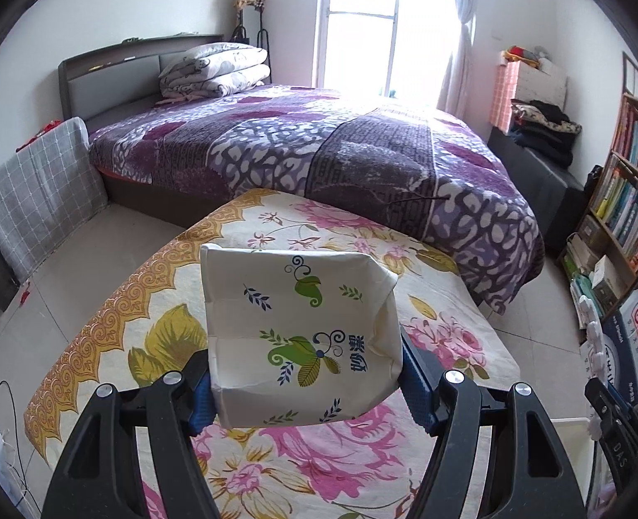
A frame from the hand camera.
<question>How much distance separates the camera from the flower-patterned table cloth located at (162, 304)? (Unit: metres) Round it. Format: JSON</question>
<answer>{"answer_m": 0.31}</answer>
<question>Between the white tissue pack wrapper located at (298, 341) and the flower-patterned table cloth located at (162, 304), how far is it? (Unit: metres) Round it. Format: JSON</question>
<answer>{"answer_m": 0.31}</answer>
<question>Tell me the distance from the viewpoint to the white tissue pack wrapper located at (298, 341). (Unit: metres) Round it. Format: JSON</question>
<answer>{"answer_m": 0.09}</answer>
